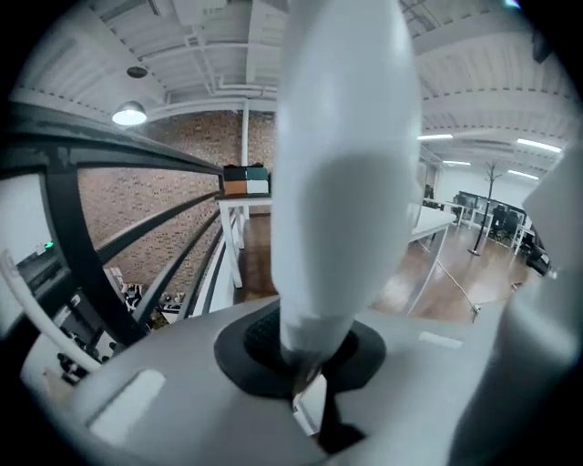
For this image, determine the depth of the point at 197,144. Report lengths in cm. About 196.6 cm.
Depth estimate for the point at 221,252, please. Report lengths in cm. I'd estimate 115.9 cm.
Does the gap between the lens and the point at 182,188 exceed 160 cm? yep
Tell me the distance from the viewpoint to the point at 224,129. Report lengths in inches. Around 81.1 in.
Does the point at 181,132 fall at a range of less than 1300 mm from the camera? nope
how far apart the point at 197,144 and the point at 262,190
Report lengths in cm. ~233.7 cm
